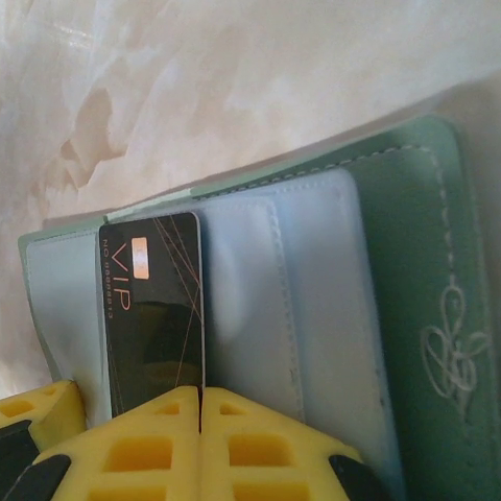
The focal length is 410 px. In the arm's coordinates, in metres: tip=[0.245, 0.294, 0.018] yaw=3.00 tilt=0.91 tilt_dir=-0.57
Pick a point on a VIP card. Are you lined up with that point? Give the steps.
VIP card: pixel (158, 313)
Going straight down, the gripper lands at: (232, 397)
Error right in the image ≈ -0.020 m
Error up in the image ≈ 0.018 m
Image right, in the arm's axes = (cos(yaw), sin(yaw)) = (cos(3.00), sin(3.00)) = (-0.990, 0.141)
Image up, in the arm's axes = (-sin(yaw), cos(yaw)) = (-0.141, -0.990)
Move = error right × image right + error up × image up = -0.020 × (-0.990, 0.141) + 0.018 × (-0.141, -0.990) = (0.017, -0.021) m
Target = tip + move = (0.245, 0.294) + (0.017, -0.021) = (0.262, 0.273) m
Length of the move = √(0.017² + (-0.021)²) = 0.027 m
Lined up (within 0.02 m)? 0.027 ≥ 0.02, so no
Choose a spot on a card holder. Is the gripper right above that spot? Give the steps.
Card holder: pixel (408, 239)
Going straight down, the gripper lands at: (232, 397)
Error right in the image ≈ 0.041 m
Error up in the image ≈ 0.041 m
Image right, in the arm's axes = (cos(yaw), sin(yaw)) = (cos(3.00), sin(3.00)) = (-0.990, 0.141)
Image up, in the arm's axes = (-sin(yaw), cos(yaw)) = (-0.141, -0.990)
Move = error right × image right + error up × image up = 0.041 × (-0.990, 0.141) + 0.041 × (-0.141, -0.990) = (-0.046, -0.035) m
Target = tip + move = (0.245, 0.294) + (-0.046, -0.035) = (0.199, 0.259) m
Length of the move = √((-0.046)² + (-0.035)²) = 0.058 m
Lined up (within 0.02 m)? 0.058 ≥ 0.02, so no
